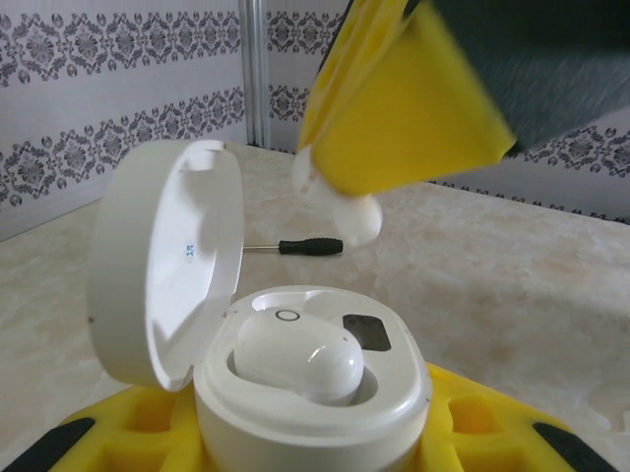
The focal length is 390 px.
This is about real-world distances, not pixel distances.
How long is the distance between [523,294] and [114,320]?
43.4 centimetres

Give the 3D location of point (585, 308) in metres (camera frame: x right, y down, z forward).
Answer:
(0.277, 0.069, 0.383)

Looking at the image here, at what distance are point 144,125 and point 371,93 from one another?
619 millimetres

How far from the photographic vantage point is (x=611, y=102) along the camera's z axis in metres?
0.074

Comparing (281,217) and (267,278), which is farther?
(281,217)

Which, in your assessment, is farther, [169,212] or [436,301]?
[436,301]

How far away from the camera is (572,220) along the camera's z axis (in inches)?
21.32

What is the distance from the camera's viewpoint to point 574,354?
0.332 m

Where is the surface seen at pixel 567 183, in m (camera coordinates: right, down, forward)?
(0.420, -0.091, 0.622)

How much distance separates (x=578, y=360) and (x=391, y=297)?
0.547ft

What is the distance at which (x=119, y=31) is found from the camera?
534 millimetres

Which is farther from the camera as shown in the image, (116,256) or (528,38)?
(528,38)

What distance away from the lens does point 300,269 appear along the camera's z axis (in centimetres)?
43.0

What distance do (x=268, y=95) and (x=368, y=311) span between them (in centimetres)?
79.9

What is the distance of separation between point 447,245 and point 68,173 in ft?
1.668

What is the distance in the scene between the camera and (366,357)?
6.5cm

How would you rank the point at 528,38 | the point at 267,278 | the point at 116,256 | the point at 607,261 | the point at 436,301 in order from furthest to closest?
the point at 607,261 → the point at 267,278 → the point at 436,301 → the point at 528,38 → the point at 116,256

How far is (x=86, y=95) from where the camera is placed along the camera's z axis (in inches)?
20.28

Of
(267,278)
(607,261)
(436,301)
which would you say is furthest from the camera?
(607,261)

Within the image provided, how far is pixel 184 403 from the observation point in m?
0.067

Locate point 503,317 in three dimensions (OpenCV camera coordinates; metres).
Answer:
(0.188, 0.075, 0.371)

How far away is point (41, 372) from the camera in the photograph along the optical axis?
12.03 inches

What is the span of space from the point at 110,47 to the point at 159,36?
9.1 cm
